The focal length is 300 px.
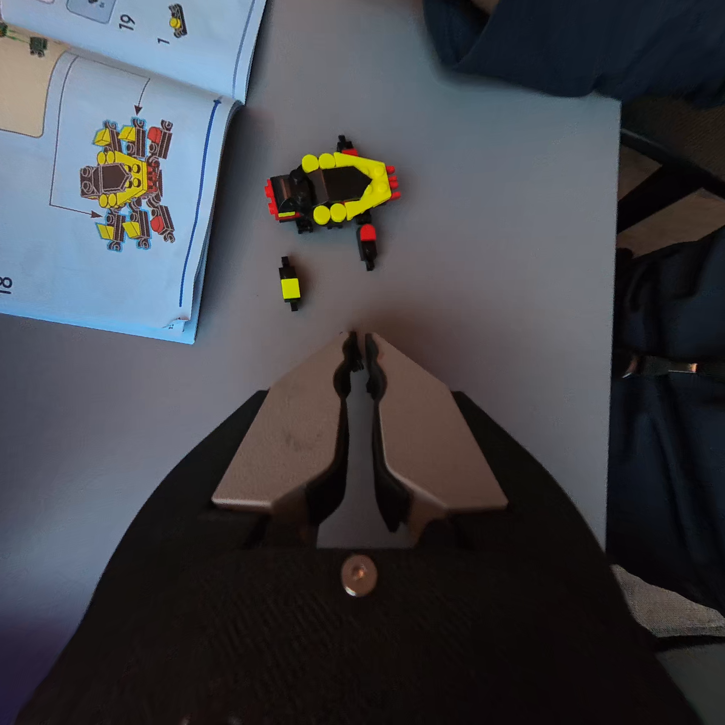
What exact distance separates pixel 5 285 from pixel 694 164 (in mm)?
544

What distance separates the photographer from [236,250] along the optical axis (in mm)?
153

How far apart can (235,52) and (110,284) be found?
13.4 cm

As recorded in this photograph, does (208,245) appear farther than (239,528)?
Yes

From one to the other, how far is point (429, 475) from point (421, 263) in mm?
137

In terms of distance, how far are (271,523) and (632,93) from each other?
34.8cm

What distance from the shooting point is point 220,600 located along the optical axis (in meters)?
0.05

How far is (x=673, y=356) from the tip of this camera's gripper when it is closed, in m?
0.26

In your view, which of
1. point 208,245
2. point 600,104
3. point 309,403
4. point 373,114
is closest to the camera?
point 309,403

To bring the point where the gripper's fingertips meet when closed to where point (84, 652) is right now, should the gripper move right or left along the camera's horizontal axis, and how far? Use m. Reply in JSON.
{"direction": "left", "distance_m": 0.041}

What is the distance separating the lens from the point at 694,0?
171 mm

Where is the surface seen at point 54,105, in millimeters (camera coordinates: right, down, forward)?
(-123, -103, 122)

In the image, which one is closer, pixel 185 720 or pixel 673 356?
pixel 185 720

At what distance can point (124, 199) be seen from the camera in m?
0.13

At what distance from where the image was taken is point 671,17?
176mm

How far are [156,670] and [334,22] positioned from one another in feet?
0.90

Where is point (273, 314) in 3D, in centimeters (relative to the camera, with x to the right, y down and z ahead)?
(-4.5, -2.4, 15.4)

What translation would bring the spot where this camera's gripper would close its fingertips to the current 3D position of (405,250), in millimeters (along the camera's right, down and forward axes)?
(25, -50, 23)

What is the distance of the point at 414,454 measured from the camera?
7.5 cm

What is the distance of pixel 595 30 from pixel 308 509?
292 millimetres

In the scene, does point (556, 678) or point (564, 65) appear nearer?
point (556, 678)

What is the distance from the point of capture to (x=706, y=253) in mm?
250

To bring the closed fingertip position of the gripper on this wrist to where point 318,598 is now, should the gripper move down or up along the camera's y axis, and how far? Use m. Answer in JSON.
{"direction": "down", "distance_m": 0.051}

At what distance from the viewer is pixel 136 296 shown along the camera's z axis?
134 millimetres

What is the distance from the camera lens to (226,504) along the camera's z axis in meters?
0.06

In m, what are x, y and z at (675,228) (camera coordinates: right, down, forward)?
(1.264, -0.541, 1.229)

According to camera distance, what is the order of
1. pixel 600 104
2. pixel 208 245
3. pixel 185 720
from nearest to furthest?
pixel 185 720, pixel 208 245, pixel 600 104
